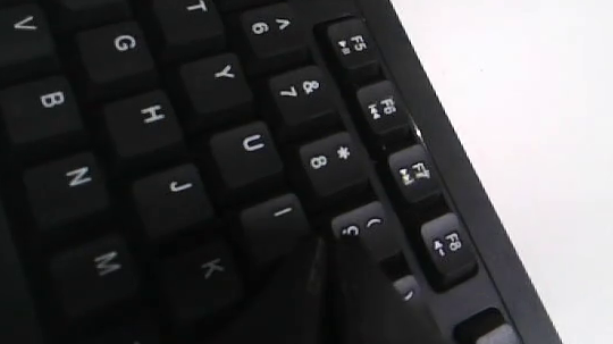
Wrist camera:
### Q: Based on the wrist camera image, which vertical direction must the end effector shift to point directly at the keyboard at (198, 92)? Reply in plain English.
For the jaws to point directly at the keyboard at (198, 92), the camera frame direction is up.

### hmm, the keyboard at (198, 92)... left of my hand or right? Reply in plain English.
To line up with the keyboard at (198, 92), the gripper must shift left.

